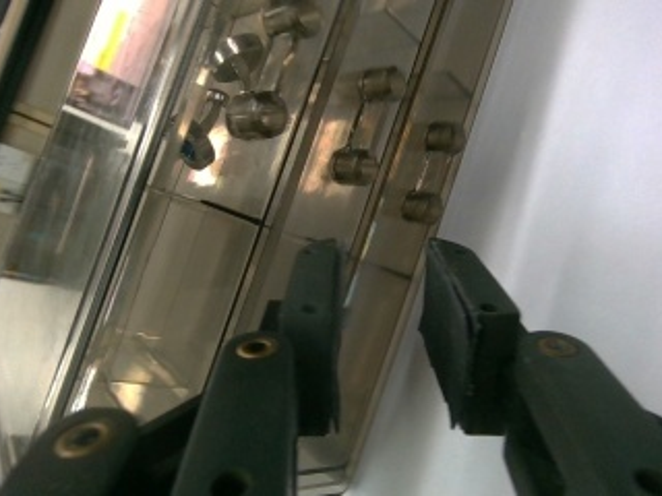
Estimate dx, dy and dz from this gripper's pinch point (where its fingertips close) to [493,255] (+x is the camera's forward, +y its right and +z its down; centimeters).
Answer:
(3.6, 4.3, -0.5)

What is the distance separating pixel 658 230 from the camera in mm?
119

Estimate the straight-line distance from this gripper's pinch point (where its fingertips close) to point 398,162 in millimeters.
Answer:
34

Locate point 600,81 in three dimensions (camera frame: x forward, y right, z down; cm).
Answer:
(13.9, 8.5, -5.3)

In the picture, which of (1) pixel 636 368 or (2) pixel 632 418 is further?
(1) pixel 636 368

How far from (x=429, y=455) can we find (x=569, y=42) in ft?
0.48

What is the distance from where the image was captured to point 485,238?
0.500 ft

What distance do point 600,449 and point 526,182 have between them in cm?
11.3

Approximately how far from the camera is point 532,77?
155 millimetres

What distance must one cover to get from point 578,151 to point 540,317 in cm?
5.3

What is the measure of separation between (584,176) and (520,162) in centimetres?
2.2

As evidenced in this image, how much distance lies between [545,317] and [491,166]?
0.183ft

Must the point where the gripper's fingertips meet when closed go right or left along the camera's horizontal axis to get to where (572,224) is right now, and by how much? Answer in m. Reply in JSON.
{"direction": "right", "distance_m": 0.062}

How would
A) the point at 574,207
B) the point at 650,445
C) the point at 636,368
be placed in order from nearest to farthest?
1. the point at 650,445
2. the point at 636,368
3. the point at 574,207

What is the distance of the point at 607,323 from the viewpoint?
0.12 metres

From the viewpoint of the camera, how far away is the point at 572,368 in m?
0.06

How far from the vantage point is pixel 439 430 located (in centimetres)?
14.7

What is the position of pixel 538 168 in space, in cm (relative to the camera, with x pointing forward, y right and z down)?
(14.6, 6.8, -2.6)

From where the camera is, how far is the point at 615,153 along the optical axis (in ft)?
0.43

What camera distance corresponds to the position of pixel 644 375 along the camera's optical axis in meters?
0.11

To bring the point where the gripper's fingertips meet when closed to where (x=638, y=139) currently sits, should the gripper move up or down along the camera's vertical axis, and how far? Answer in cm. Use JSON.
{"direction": "up", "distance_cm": 3.9}

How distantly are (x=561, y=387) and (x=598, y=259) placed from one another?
8.3 centimetres

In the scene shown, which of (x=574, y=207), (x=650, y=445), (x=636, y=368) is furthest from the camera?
(x=574, y=207)

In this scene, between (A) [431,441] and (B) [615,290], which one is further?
(A) [431,441]

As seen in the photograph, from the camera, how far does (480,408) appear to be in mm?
72

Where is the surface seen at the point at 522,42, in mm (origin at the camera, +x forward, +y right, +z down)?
(161, 70, -75)
